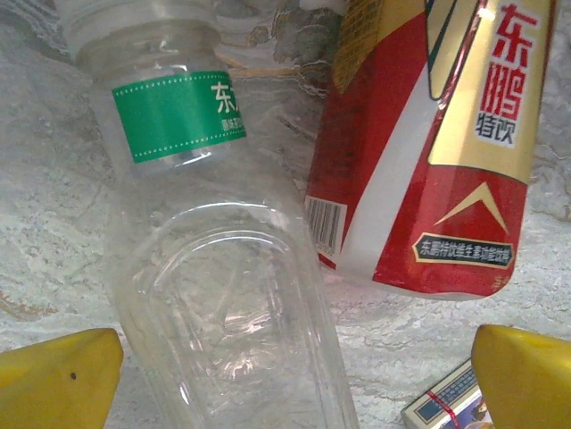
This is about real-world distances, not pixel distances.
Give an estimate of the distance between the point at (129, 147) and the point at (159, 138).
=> Around 9 millimetres.
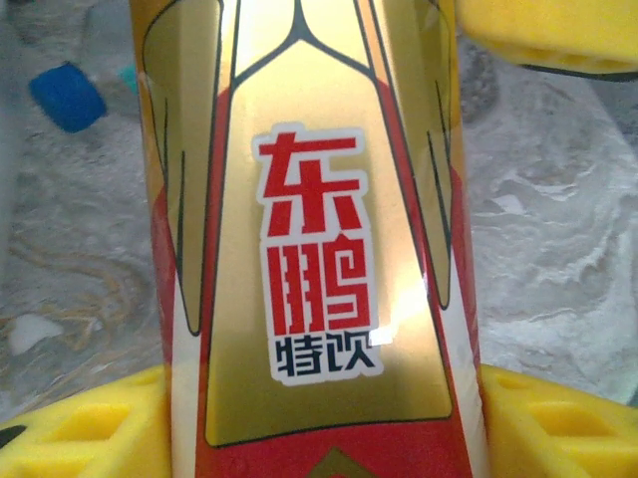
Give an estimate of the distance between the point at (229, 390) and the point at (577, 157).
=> Around 469 millimetres.
